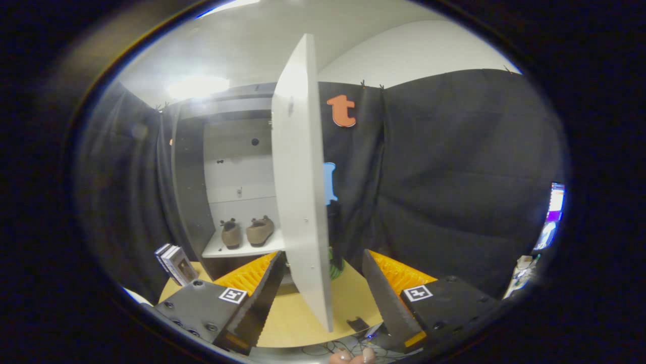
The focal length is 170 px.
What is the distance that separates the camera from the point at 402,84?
81.3cm

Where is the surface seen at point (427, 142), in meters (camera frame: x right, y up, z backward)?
(0.567, 0.300, -0.779)

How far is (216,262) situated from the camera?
559 mm

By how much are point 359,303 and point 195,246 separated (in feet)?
2.33

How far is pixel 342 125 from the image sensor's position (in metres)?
1.01

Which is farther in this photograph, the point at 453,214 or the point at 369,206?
the point at 369,206

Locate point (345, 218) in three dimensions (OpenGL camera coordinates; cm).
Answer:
(13.6, -24.1, -115.7)

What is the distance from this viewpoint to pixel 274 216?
2.656 ft

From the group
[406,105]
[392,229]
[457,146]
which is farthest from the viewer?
[392,229]

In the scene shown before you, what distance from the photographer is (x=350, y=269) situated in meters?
0.83

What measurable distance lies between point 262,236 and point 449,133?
103.2cm

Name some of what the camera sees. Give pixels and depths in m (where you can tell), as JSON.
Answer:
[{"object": "white shelf", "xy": [222, 250], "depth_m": 0.487}, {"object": "white shoe cabinet", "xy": [237, 151], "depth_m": 0.711}, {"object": "lit screen", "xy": [552, 212]}, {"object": "round wooden table", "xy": [303, 318]}]

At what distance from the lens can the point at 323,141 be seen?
40.12 inches

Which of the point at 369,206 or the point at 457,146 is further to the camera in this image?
the point at 369,206

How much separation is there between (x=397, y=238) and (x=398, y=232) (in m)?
0.06

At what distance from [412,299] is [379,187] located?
45.67 inches

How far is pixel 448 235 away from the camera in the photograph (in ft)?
2.23

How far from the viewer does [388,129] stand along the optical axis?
1.02 metres
